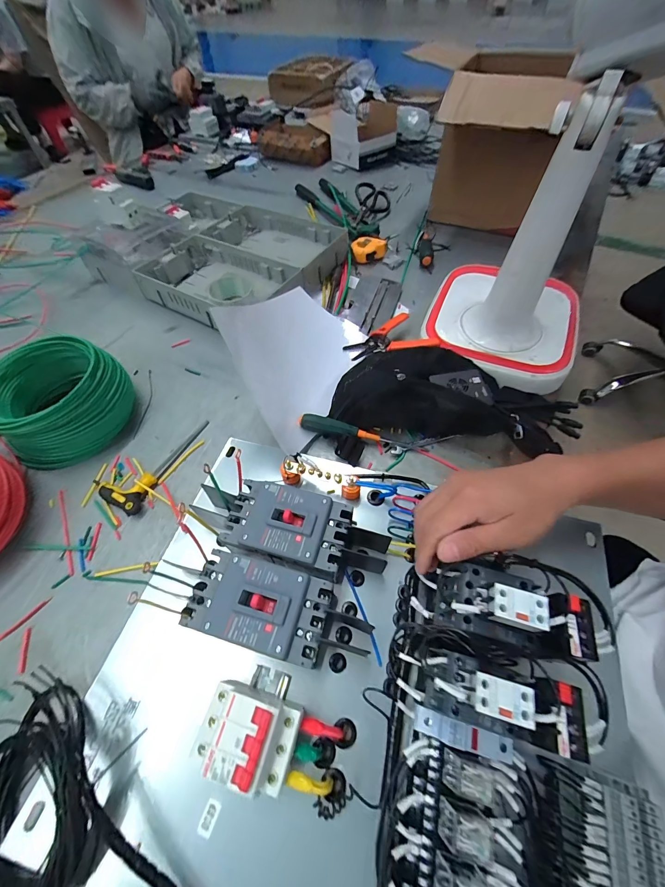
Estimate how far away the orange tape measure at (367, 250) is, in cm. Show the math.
Edges: (350, 248), (387, 248)
Actual size parallel to the image plane ~ 8.6 cm
Apparent size = 387 - 350 = 37 px
Focal length ~ 330 px
Distance from the camera = focal length * actual size / apparent size = 330 * 8.6 / 37 = 76.7 cm
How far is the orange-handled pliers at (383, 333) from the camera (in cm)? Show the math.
Edges: (349, 353), (436, 338)
Actual size parallel to the image plane ~ 15.3 cm
Apparent size = sqrt((436 - 349)**2 + (353 - 338)**2) = 88 px
Distance from the camera = focal length * actual size / apparent size = 330 * 15.3 / 88 = 57.4 cm
